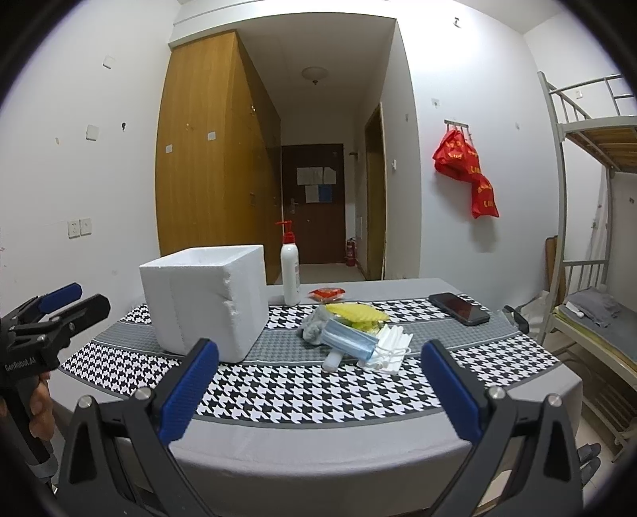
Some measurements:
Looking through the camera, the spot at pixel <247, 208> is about 202 cm away.
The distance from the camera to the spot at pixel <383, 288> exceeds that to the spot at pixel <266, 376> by 35 cm.
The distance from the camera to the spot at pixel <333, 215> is 400 cm.
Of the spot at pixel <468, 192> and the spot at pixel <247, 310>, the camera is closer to the spot at pixel <247, 310>.
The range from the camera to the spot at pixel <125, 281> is 116 cm.
